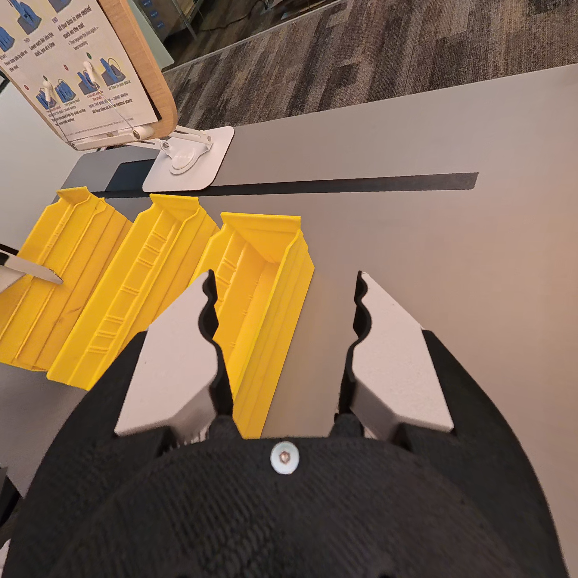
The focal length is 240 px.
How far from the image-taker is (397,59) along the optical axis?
1.426 m

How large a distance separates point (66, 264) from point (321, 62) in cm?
212.6

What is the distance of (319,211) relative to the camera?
0.362 meters

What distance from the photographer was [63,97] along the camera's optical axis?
15.38 inches

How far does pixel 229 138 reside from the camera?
512mm

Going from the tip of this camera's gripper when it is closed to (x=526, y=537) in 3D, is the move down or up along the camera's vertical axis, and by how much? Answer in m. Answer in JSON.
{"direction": "down", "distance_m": 0.057}

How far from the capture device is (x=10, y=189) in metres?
2.143

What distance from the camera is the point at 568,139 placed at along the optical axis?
0.266m

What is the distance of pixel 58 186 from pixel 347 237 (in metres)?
3.306

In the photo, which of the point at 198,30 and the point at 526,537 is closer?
the point at 526,537

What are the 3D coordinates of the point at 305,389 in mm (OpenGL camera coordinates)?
(19, -117, -280)

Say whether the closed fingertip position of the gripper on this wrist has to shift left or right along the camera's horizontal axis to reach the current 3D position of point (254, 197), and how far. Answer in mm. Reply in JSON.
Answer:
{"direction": "left", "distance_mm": 59}

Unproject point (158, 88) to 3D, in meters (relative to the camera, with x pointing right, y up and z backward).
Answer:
(-0.171, 0.263, -0.318)

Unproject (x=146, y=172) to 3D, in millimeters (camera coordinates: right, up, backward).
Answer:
(-357, 291, -606)

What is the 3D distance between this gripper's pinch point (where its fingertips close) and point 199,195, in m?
0.422

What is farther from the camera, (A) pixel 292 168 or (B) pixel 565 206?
(A) pixel 292 168

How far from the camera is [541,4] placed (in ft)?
3.848

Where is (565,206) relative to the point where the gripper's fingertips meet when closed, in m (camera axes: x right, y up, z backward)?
(0.282, 0.070, -0.093)

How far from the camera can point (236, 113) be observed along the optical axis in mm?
1909

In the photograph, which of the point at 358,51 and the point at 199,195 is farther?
the point at 358,51

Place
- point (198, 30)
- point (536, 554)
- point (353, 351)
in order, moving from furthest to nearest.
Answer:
1. point (198, 30)
2. point (353, 351)
3. point (536, 554)

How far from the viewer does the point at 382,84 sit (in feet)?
4.596

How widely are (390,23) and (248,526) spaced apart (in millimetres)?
2414

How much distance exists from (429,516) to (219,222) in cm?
45.1

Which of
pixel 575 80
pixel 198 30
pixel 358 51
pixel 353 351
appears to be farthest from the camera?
pixel 198 30

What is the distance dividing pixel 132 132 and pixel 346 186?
1.099 ft

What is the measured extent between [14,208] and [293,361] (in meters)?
3.207
